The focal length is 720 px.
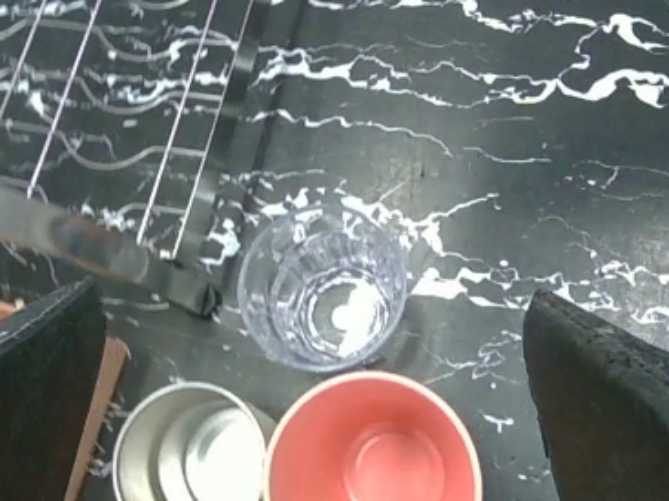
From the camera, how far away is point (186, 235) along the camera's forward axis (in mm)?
463

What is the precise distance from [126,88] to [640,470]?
0.469m

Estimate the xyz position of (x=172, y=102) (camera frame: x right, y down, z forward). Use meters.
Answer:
(-0.113, -0.103, 0.492)

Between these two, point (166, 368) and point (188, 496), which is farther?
point (166, 368)

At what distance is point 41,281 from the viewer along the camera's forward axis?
0.471 metres

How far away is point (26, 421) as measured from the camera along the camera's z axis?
0.112 meters

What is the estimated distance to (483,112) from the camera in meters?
0.455

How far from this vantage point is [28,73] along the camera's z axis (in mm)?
517

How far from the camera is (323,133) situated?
1.534ft

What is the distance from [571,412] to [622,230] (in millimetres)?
329

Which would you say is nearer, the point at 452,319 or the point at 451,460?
the point at 451,460

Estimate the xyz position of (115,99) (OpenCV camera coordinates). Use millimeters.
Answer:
(-155, -108, 500)

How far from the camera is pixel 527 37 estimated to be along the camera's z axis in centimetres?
46.4

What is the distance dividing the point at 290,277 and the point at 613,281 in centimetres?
19.0

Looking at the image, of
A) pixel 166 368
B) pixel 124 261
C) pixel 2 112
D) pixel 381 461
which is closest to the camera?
pixel 124 261

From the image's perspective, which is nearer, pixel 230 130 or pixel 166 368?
pixel 166 368

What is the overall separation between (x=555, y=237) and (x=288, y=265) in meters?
0.161

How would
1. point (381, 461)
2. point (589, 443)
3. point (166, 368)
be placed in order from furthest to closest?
point (166, 368), point (381, 461), point (589, 443)

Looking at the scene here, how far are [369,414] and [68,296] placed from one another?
0.247 metres

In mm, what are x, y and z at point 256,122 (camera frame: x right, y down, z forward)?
(-53, -86, 477)

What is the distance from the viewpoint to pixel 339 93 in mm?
474

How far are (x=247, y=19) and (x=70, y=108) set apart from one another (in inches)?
5.59

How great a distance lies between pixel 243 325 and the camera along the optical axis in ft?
1.453
